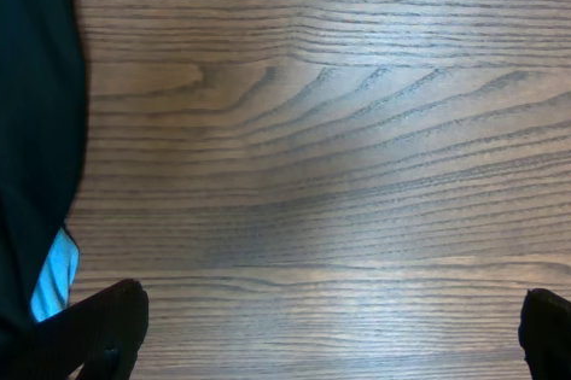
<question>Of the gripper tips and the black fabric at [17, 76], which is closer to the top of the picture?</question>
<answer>The black fabric at [17, 76] is closer to the top edge than the gripper tips.</answer>
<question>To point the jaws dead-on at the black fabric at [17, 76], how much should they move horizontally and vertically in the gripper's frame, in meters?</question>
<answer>In the gripper's own frame, pointing the fingers straight at the black fabric at [17, 76] calls for a shift of 0.158 m left and 0.026 m up.</answer>
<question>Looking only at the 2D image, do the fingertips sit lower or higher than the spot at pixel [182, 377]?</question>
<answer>The fingertips are higher in the 2D image.</answer>
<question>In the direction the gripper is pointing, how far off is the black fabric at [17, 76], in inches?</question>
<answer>The forward distance from the fingertips along the gripper's axis to the black fabric at [17, 76] is 4.8 in.</answer>
